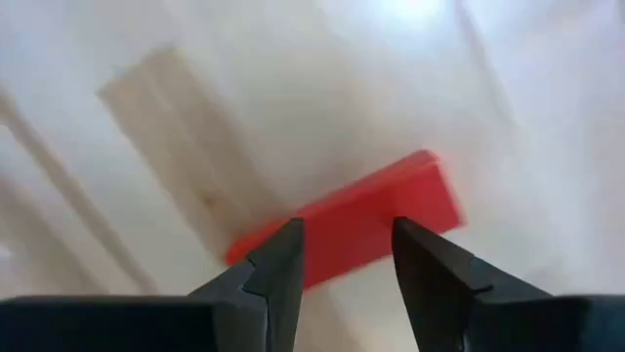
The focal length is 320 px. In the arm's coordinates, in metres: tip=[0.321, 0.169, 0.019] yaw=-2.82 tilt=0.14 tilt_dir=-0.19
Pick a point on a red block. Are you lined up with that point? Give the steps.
Red block: pixel (342, 225)
Spot straight below the gripper: (348, 223)
Gap right in the image ≈ -0.002 m
Gap up in the image ≈ 0.000 m
Image right, in the arm's axes = (cos(yaw), sin(yaw)) = (cos(-2.82), sin(-2.82)) = (-0.949, -0.316)
Image up, in the arm's axes = (-sin(yaw), cos(yaw)) = (0.316, -0.949)
Move = gap right * image right + gap up * image up = -0.002 * (-0.949, -0.316) + 0.000 * (0.316, -0.949) = (0.002, 0.001) m
New position = tip + move = (0.321, 0.169) + (0.002, 0.001) = (0.323, 0.170) m
Length of the move = sqrt(0.002^2 + 0.001^2) = 0.002 m
Lined up (within 0.02 m)? 0.002 < 0.02, so yes
